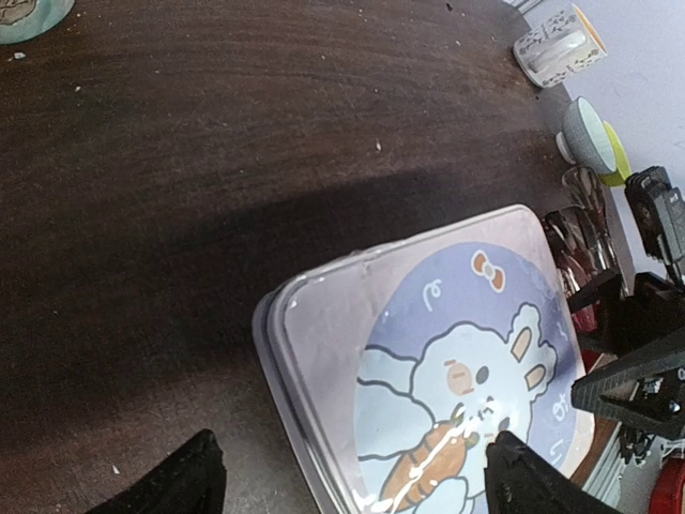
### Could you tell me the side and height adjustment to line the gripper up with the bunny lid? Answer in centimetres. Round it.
I'd say 3 cm to the right and 0 cm up.

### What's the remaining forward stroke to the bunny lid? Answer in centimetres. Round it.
Still 6 cm.

